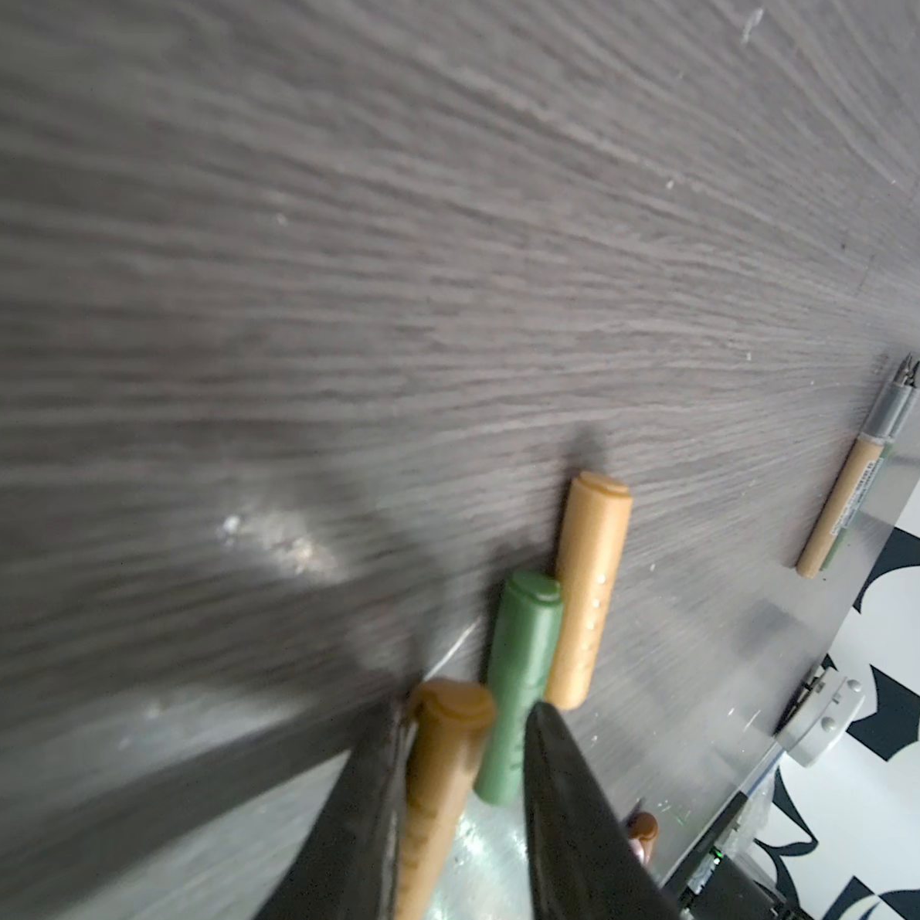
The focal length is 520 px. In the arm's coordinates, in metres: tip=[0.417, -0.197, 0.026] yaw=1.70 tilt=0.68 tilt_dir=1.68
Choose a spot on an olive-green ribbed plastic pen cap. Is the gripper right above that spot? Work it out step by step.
Olive-green ribbed plastic pen cap: pixel (527, 621)
Going straight down, the gripper lands at: (457, 740)
Error right in the picture ≈ 0.019 m
Error up in the picture ≈ 0.014 m
Picture right, in the arm's axes = (cos(yaw), sin(yaw)) = (cos(1.70), sin(1.70)) = (-0.129, 0.992)
Picture up, in the arm's axes = (-sin(yaw), cos(yaw)) = (-0.992, -0.129)
Move = error right × picture right + error up × picture up = 0.019 × (-0.129, 0.992) + 0.014 × (-0.992, -0.129) = (-0.016, 0.017) m
Goal = tip + move = (0.417, -0.197) + (-0.016, 0.017) = (0.401, -0.180) m
Distance to move = √((-0.016)² + 0.017²) = 0.023 m
Lined up (within 0.02 m)? 0.023 ≥ 0.02, so no
